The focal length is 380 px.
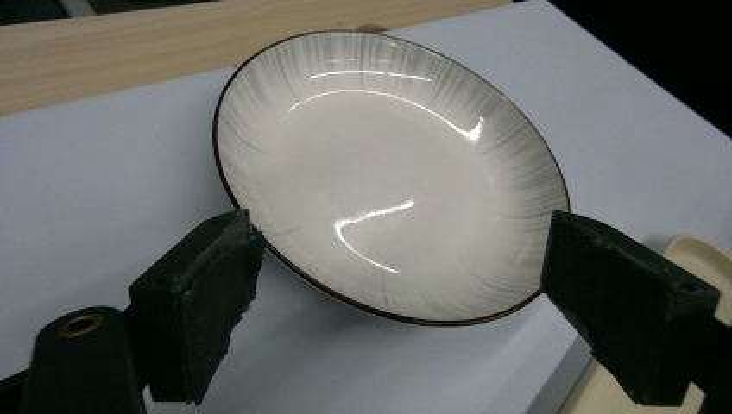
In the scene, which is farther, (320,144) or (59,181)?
(320,144)

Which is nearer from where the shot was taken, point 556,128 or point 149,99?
point 149,99

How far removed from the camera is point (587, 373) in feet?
0.594

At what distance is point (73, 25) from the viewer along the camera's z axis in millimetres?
244

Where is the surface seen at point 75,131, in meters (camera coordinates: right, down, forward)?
(-0.143, -0.037, 0.182)

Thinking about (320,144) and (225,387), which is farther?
(320,144)

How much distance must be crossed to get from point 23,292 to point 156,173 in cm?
7.0

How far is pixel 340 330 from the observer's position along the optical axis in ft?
0.541

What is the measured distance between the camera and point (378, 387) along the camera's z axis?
0.512 ft

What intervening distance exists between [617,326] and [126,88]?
265 mm

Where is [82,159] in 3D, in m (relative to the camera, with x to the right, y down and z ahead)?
(-0.134, -0.023, 0.175)

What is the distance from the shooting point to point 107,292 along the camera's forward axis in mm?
148

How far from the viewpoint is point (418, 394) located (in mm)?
159

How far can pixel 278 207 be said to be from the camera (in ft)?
0.620

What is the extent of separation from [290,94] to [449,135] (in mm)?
106

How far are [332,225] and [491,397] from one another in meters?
0.109

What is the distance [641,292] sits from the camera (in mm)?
67
